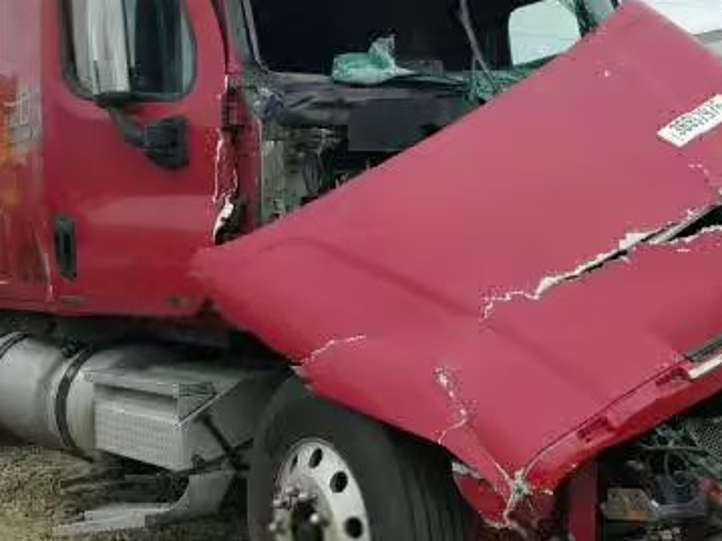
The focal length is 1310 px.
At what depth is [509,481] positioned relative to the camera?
3121 mm

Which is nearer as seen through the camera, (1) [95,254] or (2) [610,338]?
(2) [610,338]

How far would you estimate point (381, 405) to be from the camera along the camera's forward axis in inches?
134

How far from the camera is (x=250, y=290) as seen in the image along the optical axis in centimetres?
392

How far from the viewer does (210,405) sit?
4.51 meters

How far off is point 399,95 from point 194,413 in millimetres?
1292

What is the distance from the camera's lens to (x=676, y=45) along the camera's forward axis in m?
3.85

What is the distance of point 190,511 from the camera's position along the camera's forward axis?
14.6 ft

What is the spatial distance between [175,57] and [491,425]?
1.95 metres

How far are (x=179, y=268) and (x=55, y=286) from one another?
1062 millimetres

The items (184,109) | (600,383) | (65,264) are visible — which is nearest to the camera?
(600,383)

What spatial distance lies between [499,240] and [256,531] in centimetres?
125

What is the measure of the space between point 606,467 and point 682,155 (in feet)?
2.85

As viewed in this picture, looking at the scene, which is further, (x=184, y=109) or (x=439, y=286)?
(x=184, y=109)

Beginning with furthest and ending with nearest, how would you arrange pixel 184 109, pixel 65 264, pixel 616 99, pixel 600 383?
1. pixel 65 264
2. pixel 184 109
3. pixel 616 99
4. pixel 600 383

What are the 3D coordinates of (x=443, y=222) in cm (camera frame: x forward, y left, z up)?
(360, -23, 13)

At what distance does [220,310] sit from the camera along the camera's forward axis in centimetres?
411

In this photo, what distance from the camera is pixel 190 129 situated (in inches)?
174

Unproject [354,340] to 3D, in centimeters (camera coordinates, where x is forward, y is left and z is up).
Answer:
(354, 2, -19)

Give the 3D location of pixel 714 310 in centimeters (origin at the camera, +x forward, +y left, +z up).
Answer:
(327, -88, -10)

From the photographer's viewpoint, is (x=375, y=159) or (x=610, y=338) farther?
(x=375, y=159)

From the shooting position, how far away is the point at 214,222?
14.2 ft

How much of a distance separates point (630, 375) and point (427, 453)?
2.24 ft
